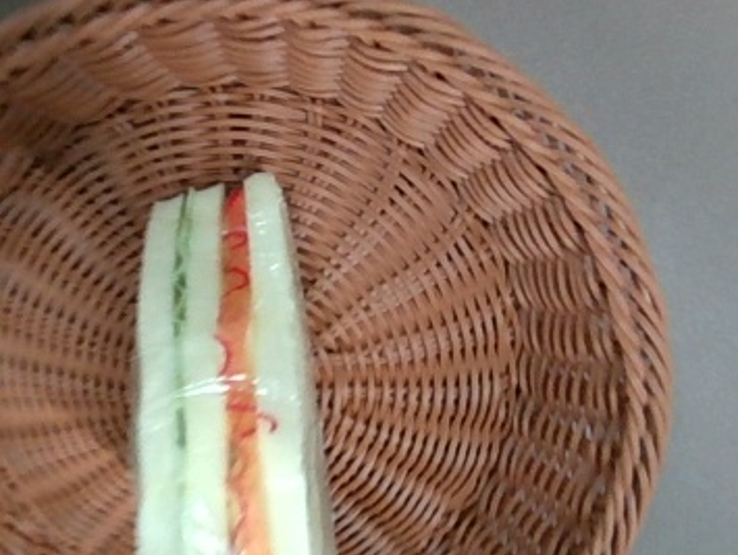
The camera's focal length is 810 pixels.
How far is the spot at pixel (204, 348) from where the picture was taken? Roughly is fine.
=> Approximately 0.24 meters.
How far is the spot at pixel (113, 3) from where the picture was taken? Roughly is fine.
=> Approximately 0.23 meters.
How far is the spot at pixel (121, 352) from where the picture was taken? Roughly is fine.
=> Approximately 0.30 meters.
How far is the spot at pixel (597, 354) from where the picture was taken? Roughly is fine.
=> Approximately 0.28 meters.
How far is the spot at pixel (666, 481) from where the picture was taken? Roughly is fine.
=> Approximately 0.35 meters.
